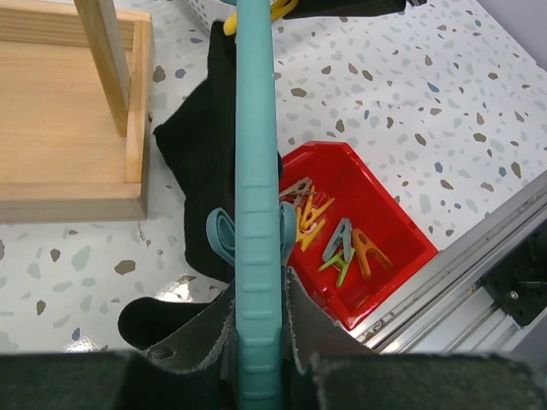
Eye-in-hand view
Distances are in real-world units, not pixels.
1. If I drew a straight line from point (x=99, y=39) to point (x=128, y=398), how long would it be? A rough figure will do.
Somewhere around 32 centimeters.
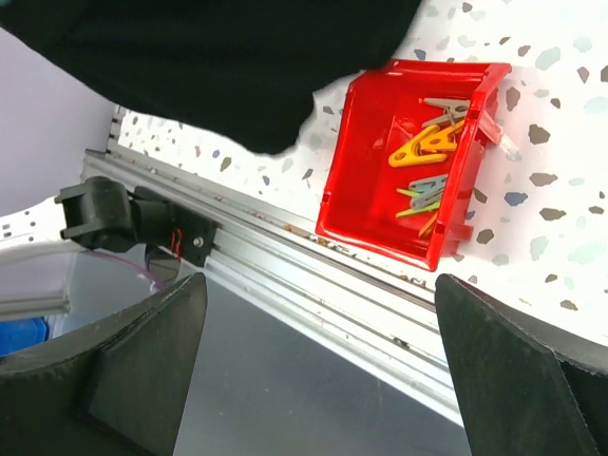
2. If I drew a straight line from point (x=258, y=15) to point (x=391, y=329), how long would it be? A rough figure will do.
Somewhere around 31 centimeters.
